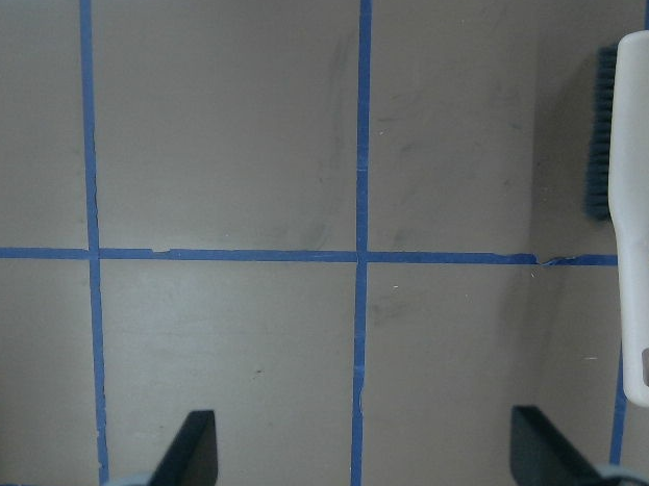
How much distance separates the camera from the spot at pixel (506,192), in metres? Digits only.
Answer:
0.420
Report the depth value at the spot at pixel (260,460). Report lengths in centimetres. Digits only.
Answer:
46.3
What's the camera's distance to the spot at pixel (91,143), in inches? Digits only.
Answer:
17.0
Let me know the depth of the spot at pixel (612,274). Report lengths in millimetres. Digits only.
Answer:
423
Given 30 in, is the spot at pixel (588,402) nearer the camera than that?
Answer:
yep
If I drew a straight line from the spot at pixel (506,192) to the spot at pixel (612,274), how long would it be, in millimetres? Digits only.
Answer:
120
